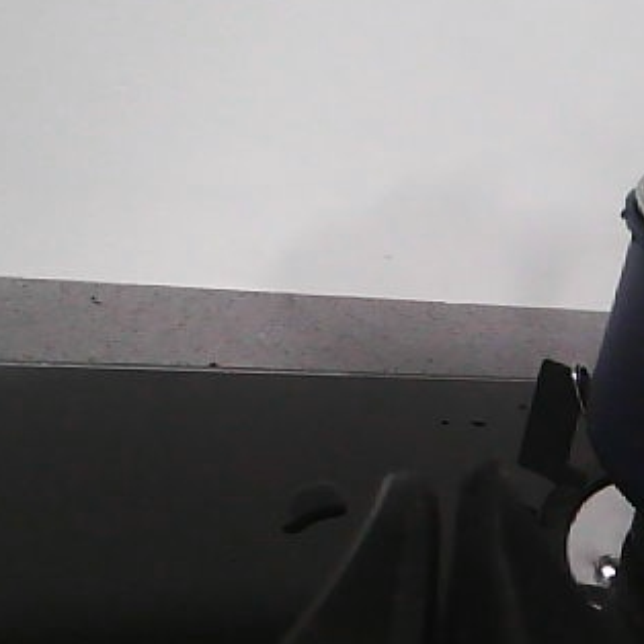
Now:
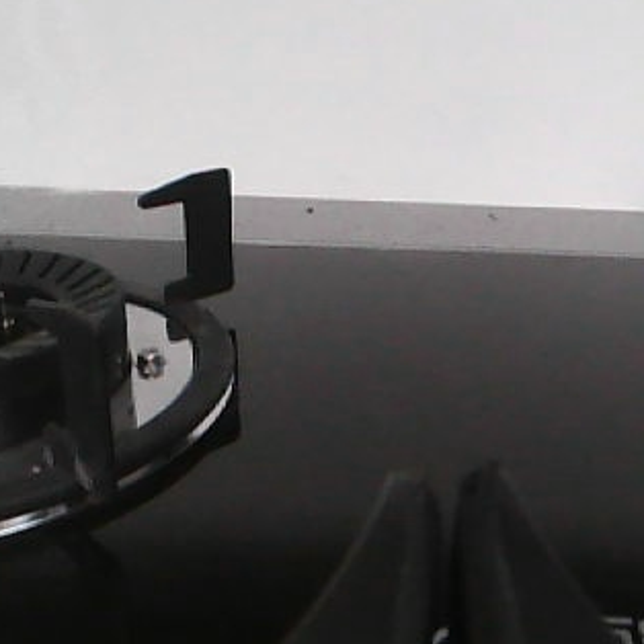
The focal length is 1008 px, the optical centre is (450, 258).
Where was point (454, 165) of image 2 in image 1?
[51, 239]
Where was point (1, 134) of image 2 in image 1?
out of view
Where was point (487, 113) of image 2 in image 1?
[91, 187]
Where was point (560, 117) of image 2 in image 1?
[176, 196]
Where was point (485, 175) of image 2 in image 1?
[88, 251]
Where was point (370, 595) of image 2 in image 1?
on the gripper
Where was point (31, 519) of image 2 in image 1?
out of view
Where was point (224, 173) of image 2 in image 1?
out of view
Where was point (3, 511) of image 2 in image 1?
out of view
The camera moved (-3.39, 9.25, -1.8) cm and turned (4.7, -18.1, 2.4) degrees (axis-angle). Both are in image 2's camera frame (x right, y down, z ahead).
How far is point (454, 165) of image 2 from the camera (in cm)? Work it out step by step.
Same point in image 1: (51, 239)
Lens distortion: small
With the camera's turn undone = (51, 239) rotated by (-4.7, 18.1, -2.4) degrees = (389, 330)
Disparity in y = 330 − 165 = 165 px
Pixels from centre = 330 − 258 = 72 px
Depth = (focal length × move down − pixels from centre × move ahead) / disparity = (1008 × 9.25 − 72 × (-1.8)) / 165 = (9324 − (-129.6)) / 165 = 9453.6 / 165 = 57.3 cm
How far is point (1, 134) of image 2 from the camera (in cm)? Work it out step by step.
Same point in image 1: out of view, so can't triangulate
Depth by eye ≈ 56.9 cm
